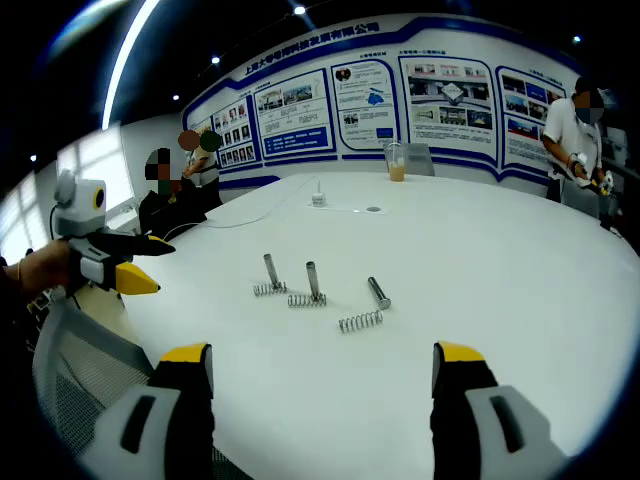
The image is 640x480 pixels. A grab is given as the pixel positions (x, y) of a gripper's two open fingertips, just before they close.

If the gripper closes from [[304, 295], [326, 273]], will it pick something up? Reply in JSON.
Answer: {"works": true}

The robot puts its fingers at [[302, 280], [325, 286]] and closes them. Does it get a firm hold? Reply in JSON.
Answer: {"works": true}

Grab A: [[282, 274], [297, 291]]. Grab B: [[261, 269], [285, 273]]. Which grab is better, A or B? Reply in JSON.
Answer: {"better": "B", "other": "misses"}

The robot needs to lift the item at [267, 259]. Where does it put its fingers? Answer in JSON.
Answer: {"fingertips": [[258, 269], [288, 274]]}

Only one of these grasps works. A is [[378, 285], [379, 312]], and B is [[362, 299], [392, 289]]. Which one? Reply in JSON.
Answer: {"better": "B", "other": "finger_hits_object"}

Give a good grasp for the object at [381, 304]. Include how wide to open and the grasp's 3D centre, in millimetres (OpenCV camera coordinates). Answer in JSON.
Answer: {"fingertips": [[366, 296], [388, 290]], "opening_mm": 33, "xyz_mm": [75, 64, 280]}

